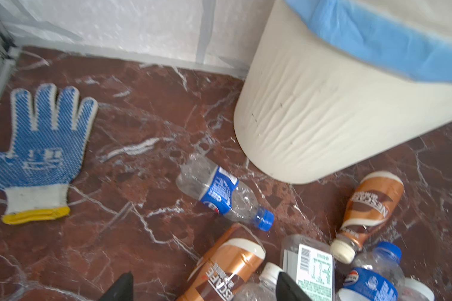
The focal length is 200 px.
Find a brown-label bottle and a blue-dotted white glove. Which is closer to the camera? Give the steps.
Brown-label bottle: at (228, 264), depth ≈ 24.0 cm
Blue-dotted white glove: at (42, 147), depth ≈ 30.5 cm
Comparison: 24.0 < 30.5
Closer: brown-label bottle
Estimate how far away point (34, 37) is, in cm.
39.7
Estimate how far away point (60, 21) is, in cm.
37.9
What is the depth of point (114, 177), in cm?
31.5
